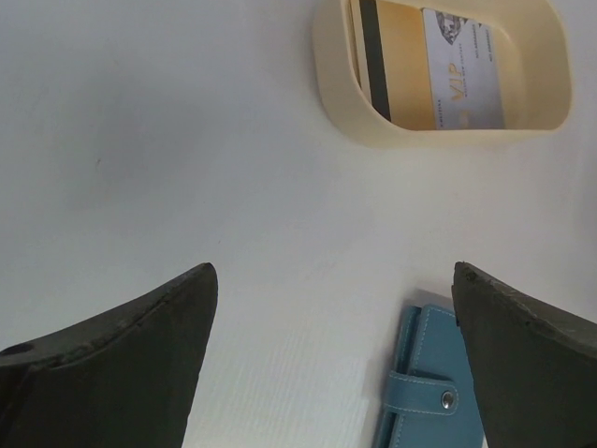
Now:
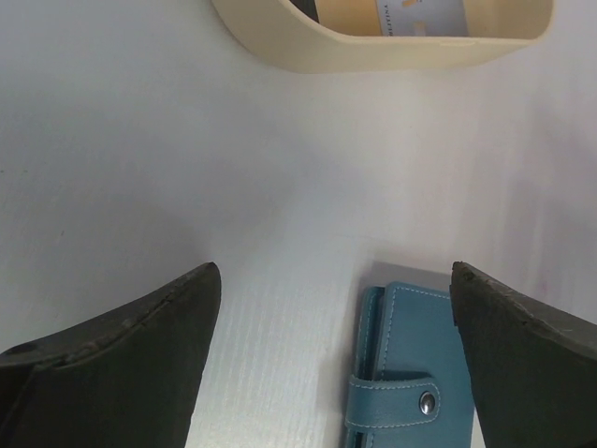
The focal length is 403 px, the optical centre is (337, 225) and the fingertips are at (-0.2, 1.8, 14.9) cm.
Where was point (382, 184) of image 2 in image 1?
[427, 230]
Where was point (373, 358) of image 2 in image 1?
[409, 359]
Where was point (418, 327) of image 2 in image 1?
[445, 341]
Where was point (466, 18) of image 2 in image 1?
[502, 109]
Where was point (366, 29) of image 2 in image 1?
[422, 119]
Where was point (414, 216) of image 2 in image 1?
[450, 256]
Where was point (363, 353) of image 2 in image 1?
[401, 355]
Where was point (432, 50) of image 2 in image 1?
[471, 137]
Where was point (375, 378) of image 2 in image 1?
[409, 373]
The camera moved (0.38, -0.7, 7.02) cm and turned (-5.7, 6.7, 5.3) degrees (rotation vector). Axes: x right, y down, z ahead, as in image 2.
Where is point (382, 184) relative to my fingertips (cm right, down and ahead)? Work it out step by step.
Match in image 1: (427, 230)
Lens distortion: small
With the camera's turn undone = (427, 230) rotated by (5.7, -6.7, -5.3) degrees = (377, 184)
Parallax in x = 377 − 382 = -5 px, too small to triangulate
Depth ≈ 20.4 cm
Right of the camera = (x − centre x) × depth ÷ focal length = (382 − 337) × 20.4 ÷ 403 = 2.3 cm
Down from the camera = (y − centre y) × depth ÷ focal length = (184 − 225) × 20.4 ÷ 403 = -2.1 cm
From the fingertips = (right, down, depth) − fingertips = (2.3, -2.1, 20.4) − (-0.2, 1.8, 14.9) = (2.5, -3.9, 5.5) cm
Between the fingers? no
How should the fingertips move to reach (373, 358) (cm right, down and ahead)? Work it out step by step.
Match in image 1: (409, 359)
Lens distortion: small
With the camera's turn undone = (409, 359) rotated by (5.7, -6.7, -5.3) degrees = (370, 309)
Parallax in y = 309 − 358 = -49 px
Pixels from centre = 309 − 225 = 84 px
Depth = (focal length × move down − pixels from centre × move ahead) ÷ parallax = (403 × (-0.7) − 84 × 7.02) ÷ (-49) = (-282.1 − 589.68) ÷ (-49) = -871.78 ÷ (-49) = 17.8 cm
Right of the camera = (x − centre x) × depth ÷ focal length = (373 − 337) × 17.8 ÷ 403 = 1.6 cm
Down from the camera = (y − centre y) × depth ÷ focal length = (358 − 225) × 17.8 ÷ 403 = 5.9 cm
From the fingertips = (right, down, depth) − fingertips = (1.6, 5.9, 17.8) − (-0.2, 1.8, 14.9) = (1.8, 4.1, 2.9) cm
Between the fingers? no
